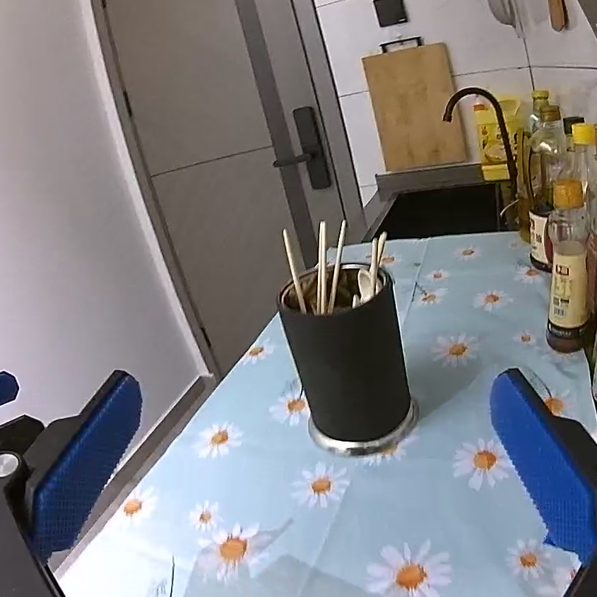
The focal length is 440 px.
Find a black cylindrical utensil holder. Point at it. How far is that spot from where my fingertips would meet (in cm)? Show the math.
Where the fingertips would meet: pixel (317, 374), depth ≈ 12.9 cm
Black cylindrical utensil holder: pixel (347, 352), depth ≈ 35.9 cm
Forward = object depth - fingertip depth = 35.9 - 12.9 = 23.0 cm
Right of the fingertips ≈ 2.7 cm
Down from the fingertips ≈ 4.6 cm
Distance = sqrt(forward^2 + right^2 + down^2) = sqrt(23.0^2 + 2.7^2 + 4.6^2) = 23.6 cm
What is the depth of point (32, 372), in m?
1.25
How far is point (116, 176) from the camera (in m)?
1.66
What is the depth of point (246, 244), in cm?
167.0
